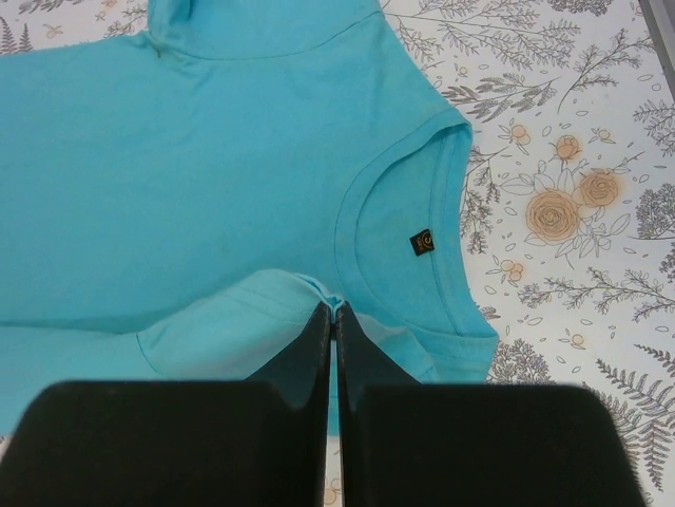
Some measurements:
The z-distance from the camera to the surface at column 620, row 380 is 0.29 m.
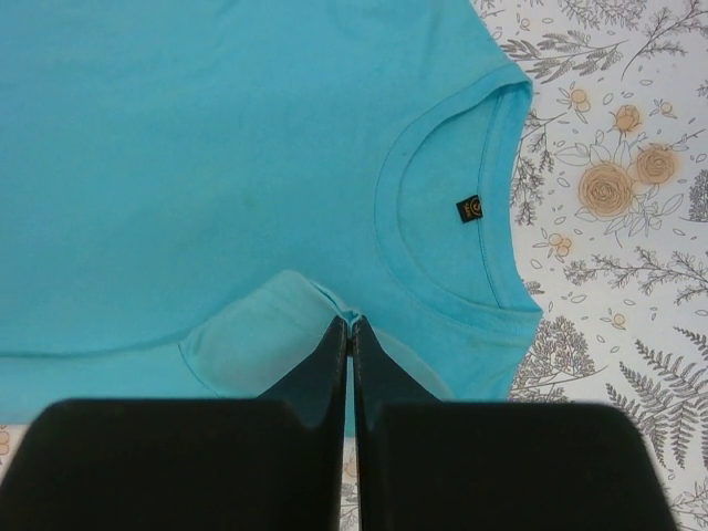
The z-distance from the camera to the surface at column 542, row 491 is 0.03 m.
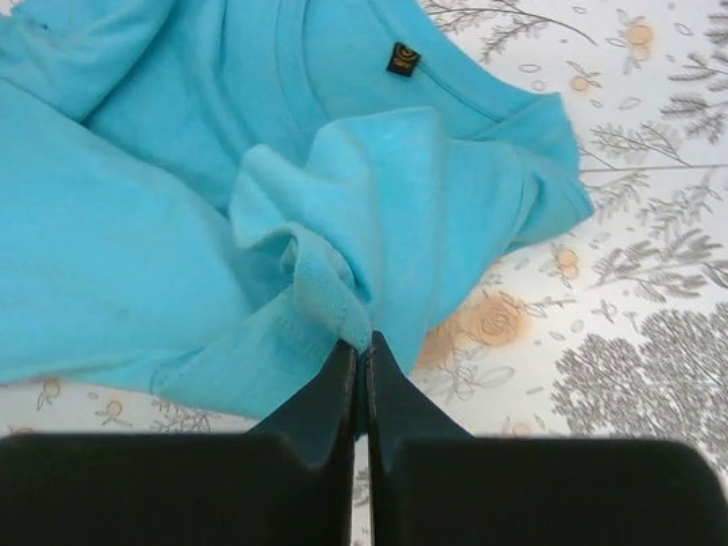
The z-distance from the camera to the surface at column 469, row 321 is 0.29 m.
